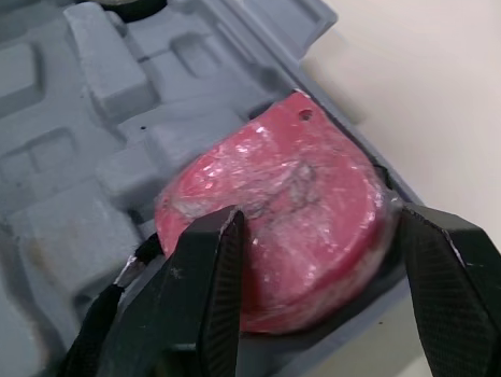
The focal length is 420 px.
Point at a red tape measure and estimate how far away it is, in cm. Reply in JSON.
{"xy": [282, 206], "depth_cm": 10.5}
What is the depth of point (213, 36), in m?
0.166
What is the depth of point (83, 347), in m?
0.103
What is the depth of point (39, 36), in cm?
16.5
